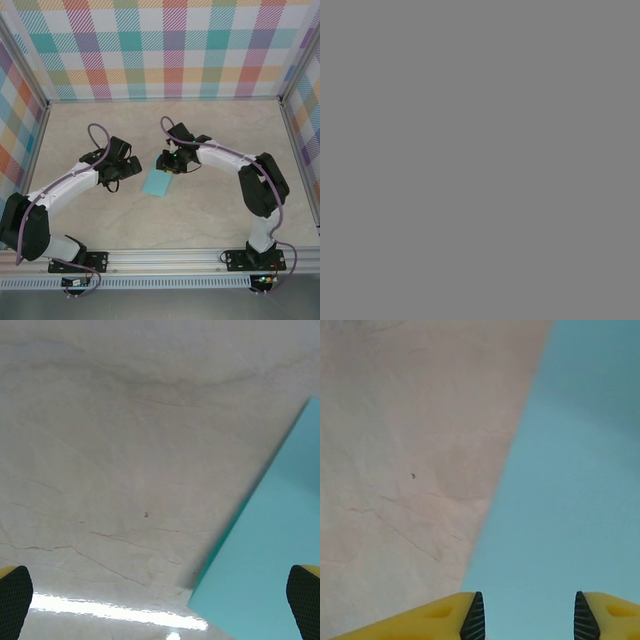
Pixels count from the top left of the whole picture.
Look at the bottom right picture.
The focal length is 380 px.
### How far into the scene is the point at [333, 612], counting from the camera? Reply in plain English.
Close to 35.0 centimeters.

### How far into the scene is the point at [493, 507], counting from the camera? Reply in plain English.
Close to 18.8 centimeters.

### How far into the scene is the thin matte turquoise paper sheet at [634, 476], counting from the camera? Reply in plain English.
Close to 13.6 centimeters.

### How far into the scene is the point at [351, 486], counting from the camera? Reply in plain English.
Close to 26.7 centimeters.

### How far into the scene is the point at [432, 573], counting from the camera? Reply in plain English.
Close to 23.7 centimeters.

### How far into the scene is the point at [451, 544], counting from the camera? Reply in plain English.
Close to 21.8 centimeters.

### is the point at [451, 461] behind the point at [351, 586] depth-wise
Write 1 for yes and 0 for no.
0

